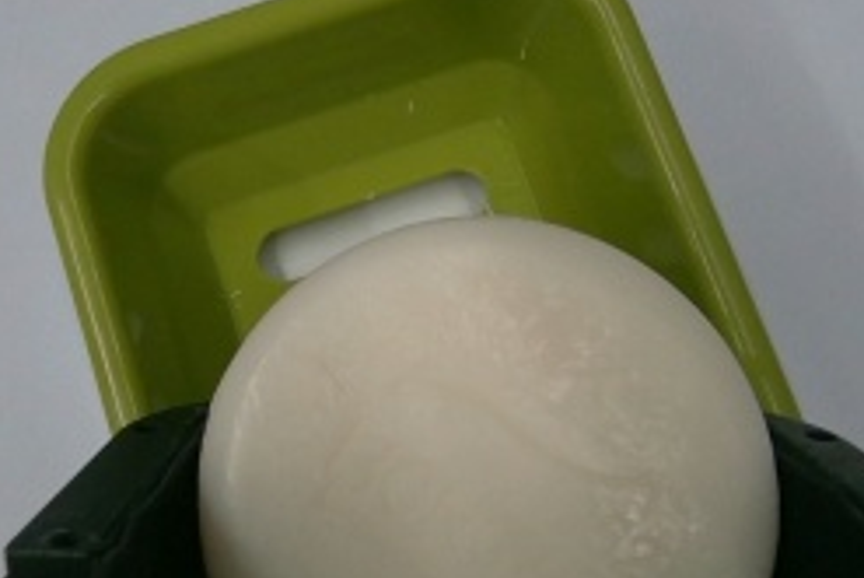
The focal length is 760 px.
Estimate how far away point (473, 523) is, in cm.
7.3
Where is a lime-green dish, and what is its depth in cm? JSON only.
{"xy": [383, 82], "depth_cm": 12.8}
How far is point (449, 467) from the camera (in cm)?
7.3
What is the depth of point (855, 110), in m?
0.146
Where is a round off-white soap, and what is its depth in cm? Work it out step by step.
Position in the image: (491, 474)
Opposite edges: (201, 509), (774, 509)
Size in the image = 774 - 201 = 573 px
True size ~ 5.9 cm
Depth = focal length * true size / size in the image = 760 * 5.9 / 573 = 7.8 cm
